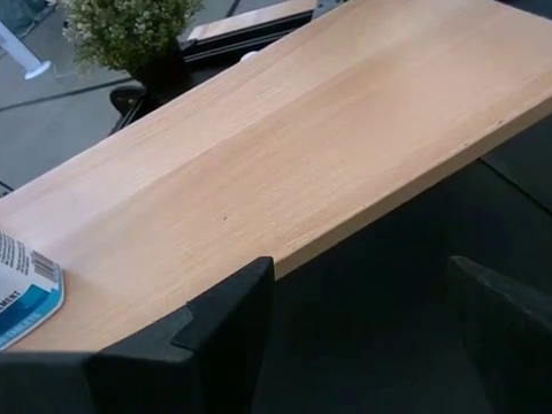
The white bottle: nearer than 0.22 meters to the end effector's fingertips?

yep

